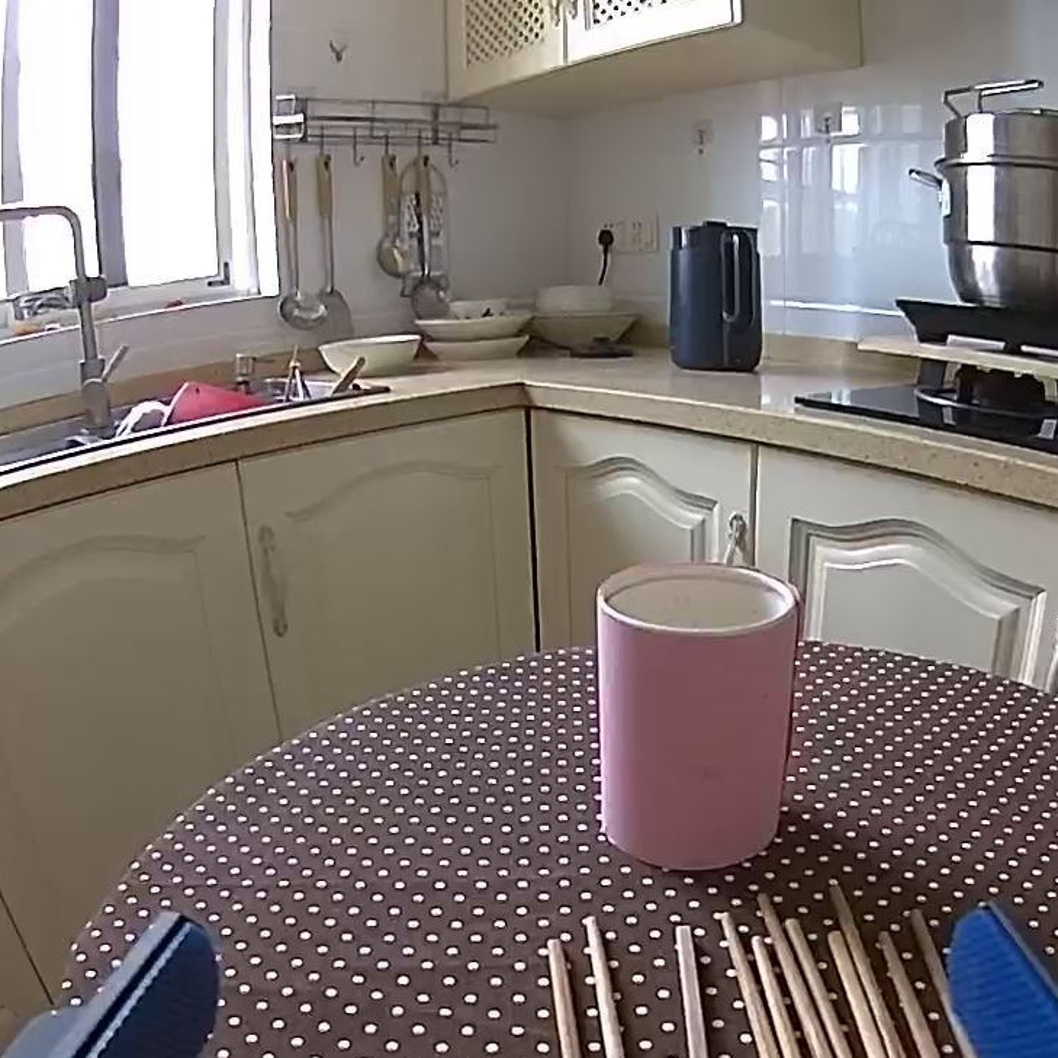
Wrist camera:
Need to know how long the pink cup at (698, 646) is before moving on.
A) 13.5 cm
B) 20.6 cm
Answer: A) 13.5 cm
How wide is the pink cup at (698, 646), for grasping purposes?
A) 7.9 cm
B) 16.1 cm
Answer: A) 7.9 cm
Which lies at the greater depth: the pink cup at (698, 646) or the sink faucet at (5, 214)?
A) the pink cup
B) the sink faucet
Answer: B) the sink faucet
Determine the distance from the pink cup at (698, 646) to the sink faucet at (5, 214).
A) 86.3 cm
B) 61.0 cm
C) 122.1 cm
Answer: C) 122.1 cm
